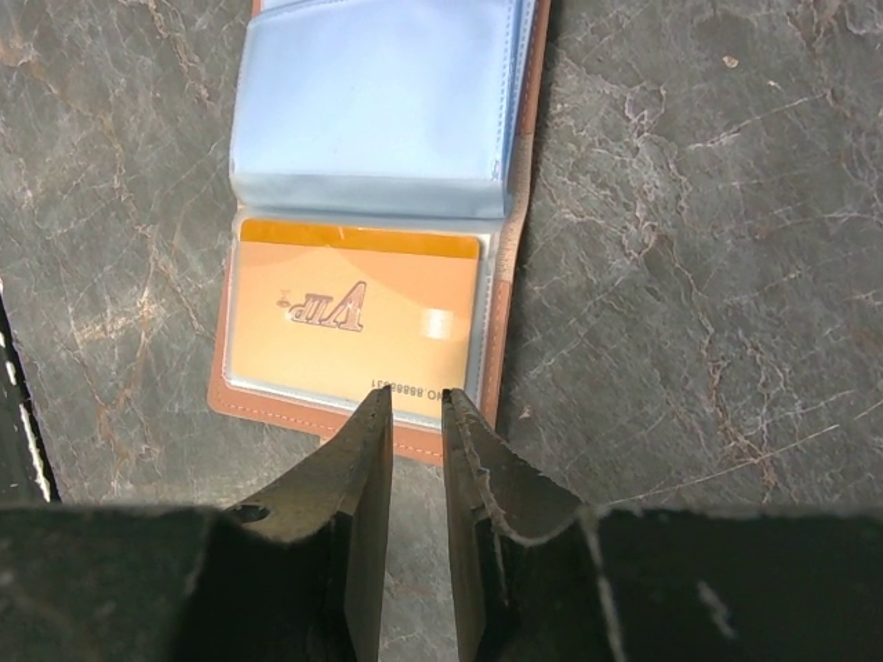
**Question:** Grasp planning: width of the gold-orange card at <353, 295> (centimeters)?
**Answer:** Somewhere near 5.6 centimeters.

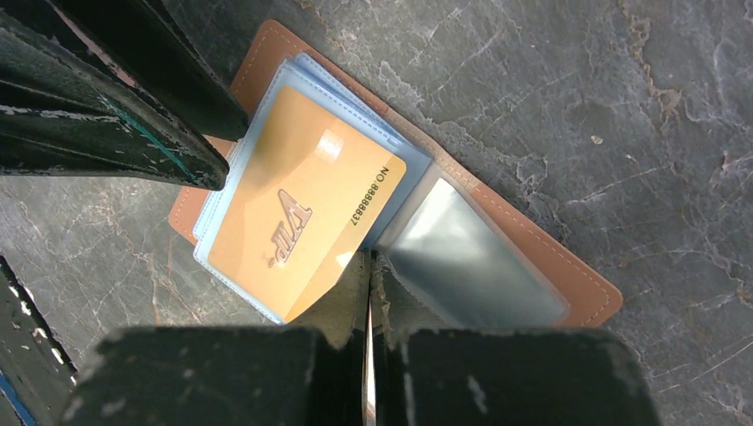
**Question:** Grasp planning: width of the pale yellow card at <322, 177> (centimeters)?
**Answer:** Somewhere near 5.3 centimeters.

